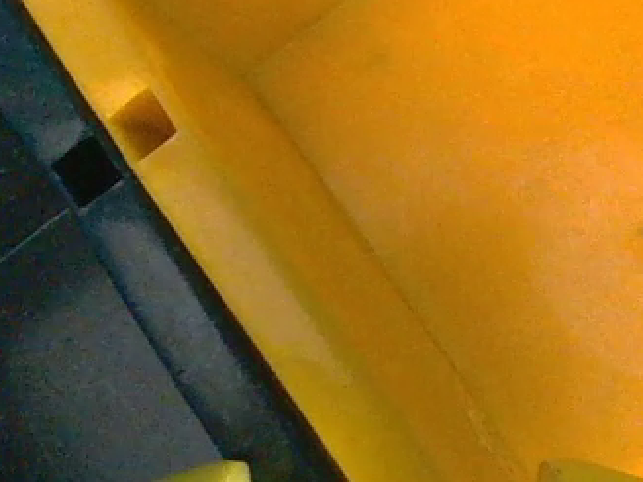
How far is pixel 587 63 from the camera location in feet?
0.531

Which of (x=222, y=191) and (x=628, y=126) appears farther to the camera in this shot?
(x=628, y=126)

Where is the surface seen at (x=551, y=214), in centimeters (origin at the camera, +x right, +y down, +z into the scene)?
(5.0, -0.6, 16.3)

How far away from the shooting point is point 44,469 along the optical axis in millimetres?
179

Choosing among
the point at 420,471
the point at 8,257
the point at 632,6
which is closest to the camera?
the point at 420,471

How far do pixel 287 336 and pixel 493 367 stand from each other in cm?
8.8

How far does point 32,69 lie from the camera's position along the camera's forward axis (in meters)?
0.099

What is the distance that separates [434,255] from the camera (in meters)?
0.168

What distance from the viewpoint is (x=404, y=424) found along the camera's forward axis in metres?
0.090

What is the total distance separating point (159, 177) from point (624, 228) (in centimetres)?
10.8

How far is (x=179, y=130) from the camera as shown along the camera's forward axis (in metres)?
0.094

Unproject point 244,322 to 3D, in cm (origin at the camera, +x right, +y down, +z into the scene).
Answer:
(-0.9, 0.9, 9.1)

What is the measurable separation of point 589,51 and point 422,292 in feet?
0.210

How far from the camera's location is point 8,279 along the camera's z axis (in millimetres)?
180

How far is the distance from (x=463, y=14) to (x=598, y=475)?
113 mm

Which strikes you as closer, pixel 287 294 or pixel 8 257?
pixel 287 294

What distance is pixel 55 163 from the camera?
0.322 ft

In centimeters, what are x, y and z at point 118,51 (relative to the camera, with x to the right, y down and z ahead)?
(-2.5, -2.3, 9.6)

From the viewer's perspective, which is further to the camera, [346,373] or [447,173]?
[447,173]

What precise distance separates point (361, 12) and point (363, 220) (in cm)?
4.7

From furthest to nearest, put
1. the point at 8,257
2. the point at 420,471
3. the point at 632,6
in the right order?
the point at 8,257 → the point at 632,6 → the point at 420,471

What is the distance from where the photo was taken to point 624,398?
0.161 m

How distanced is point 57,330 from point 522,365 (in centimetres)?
10.4
